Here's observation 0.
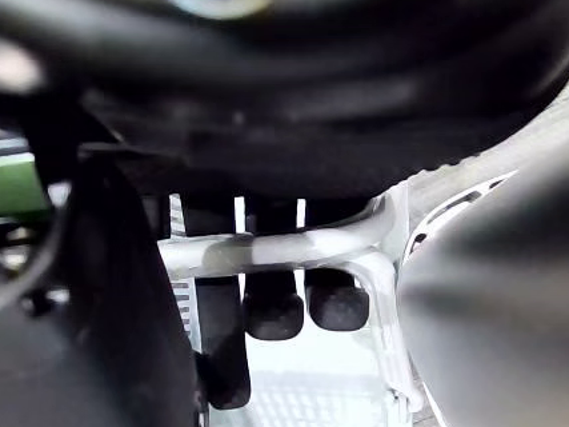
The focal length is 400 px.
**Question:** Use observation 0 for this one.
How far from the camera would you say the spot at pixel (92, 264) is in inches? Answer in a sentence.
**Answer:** It's roughly 2.3 inches from the lens.

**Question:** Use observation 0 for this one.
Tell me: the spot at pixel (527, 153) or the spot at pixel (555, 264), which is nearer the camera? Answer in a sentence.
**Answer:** The spot at pixel (555, 264) is in front.

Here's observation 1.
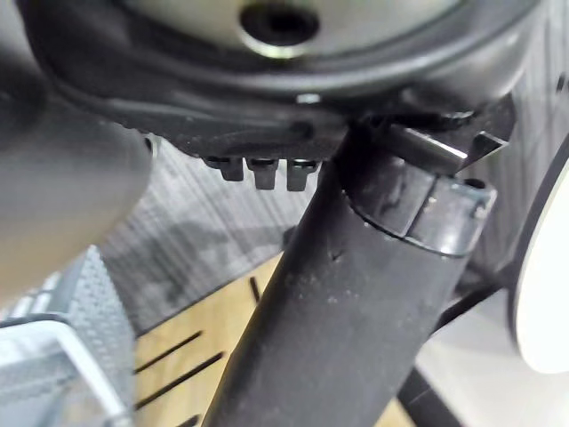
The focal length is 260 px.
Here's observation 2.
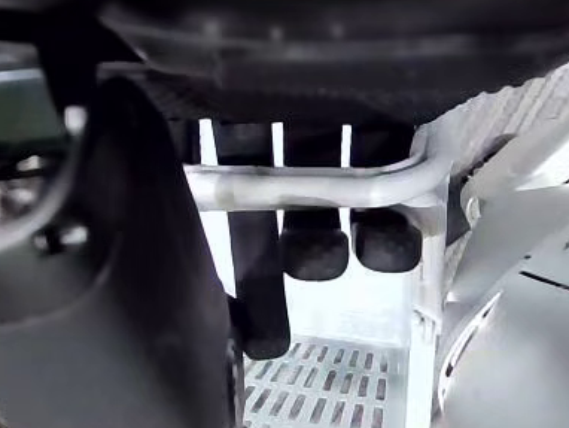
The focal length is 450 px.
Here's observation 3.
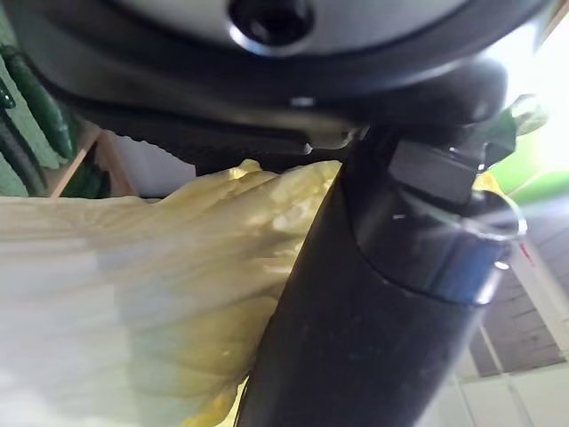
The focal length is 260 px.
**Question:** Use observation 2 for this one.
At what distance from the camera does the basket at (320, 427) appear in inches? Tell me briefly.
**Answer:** Roughly 12.8 inches from the viewpoint.

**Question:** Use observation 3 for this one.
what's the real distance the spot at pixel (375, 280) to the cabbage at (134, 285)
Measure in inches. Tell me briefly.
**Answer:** roughly 3.2 inches

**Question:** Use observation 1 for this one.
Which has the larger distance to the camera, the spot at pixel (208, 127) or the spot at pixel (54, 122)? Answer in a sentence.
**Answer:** I'd go with the spot at pixel (54, 122).

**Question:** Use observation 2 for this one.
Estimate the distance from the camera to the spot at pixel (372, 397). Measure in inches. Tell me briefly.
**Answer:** Around 13.6 inches.

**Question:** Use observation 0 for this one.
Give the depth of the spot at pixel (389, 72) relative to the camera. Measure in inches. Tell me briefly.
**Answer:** 2.1 inches or so.

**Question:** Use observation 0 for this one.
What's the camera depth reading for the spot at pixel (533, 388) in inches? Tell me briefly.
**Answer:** Around 3.6 inches.

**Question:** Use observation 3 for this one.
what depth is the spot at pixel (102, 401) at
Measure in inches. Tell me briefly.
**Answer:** Estimated at 3.1 inches.

